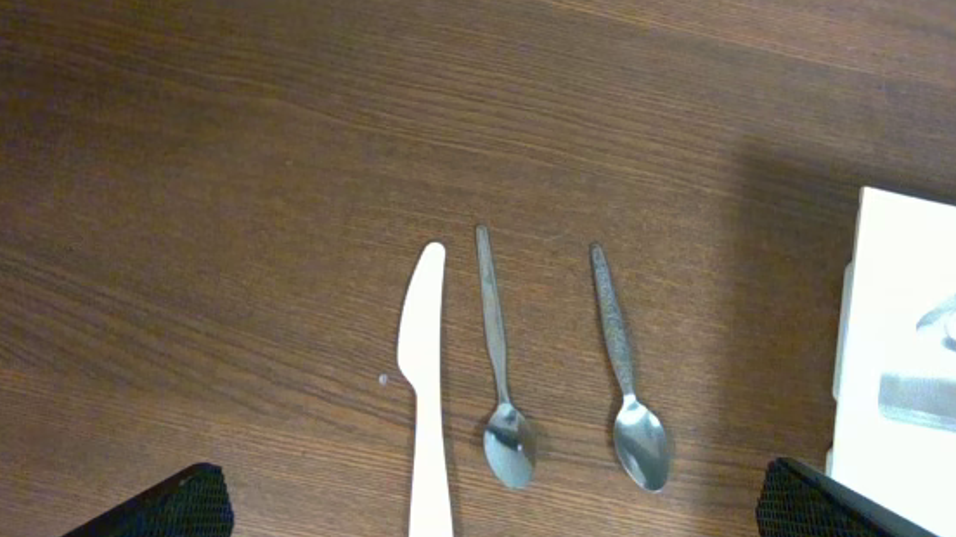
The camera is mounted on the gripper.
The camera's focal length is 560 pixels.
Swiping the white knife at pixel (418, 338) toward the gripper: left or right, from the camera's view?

Right

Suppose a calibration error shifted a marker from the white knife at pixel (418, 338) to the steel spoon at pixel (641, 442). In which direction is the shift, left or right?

Right

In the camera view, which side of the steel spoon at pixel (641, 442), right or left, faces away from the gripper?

Right

